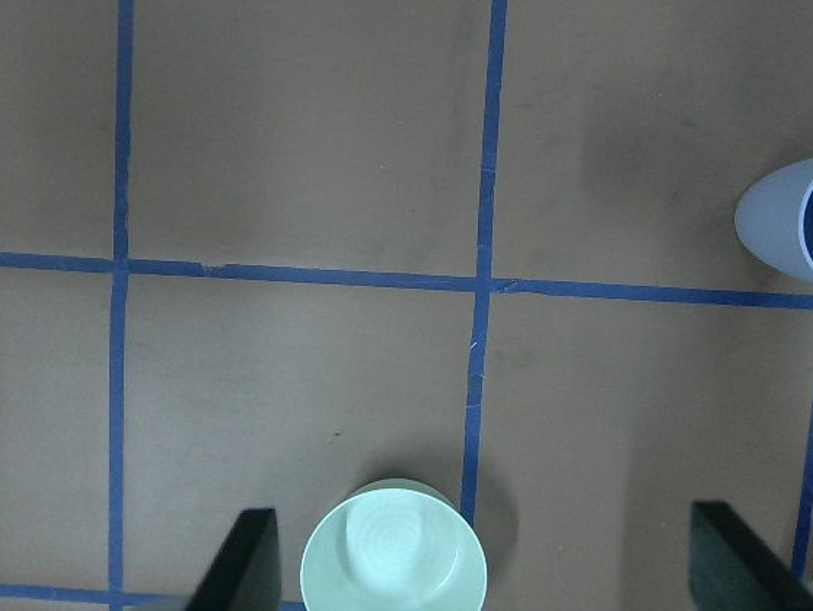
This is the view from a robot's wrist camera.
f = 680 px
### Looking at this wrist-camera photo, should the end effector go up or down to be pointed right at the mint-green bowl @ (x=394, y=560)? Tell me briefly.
Go down to aim at the mint-green bowl @ (x=394, y=560).

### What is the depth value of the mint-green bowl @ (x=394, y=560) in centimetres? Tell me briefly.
47.4 cm.

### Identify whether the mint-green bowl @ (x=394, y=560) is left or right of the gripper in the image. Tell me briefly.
It's left for the mint-green bowl @ (x=394, y=560).

